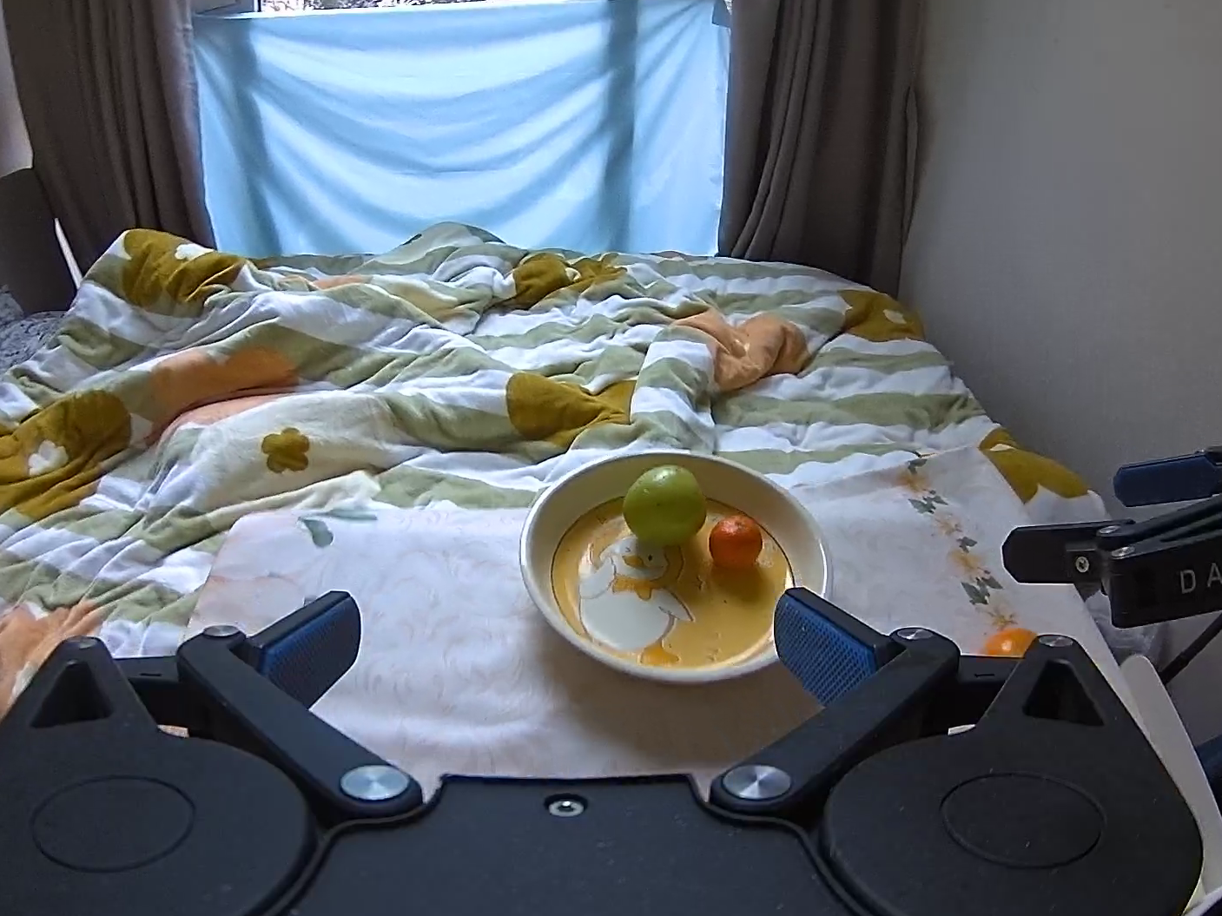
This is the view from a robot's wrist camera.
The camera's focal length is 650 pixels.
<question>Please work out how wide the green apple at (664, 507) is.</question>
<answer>52 millimetres</answer>
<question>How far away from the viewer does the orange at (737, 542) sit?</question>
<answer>402 millimetres</answer>
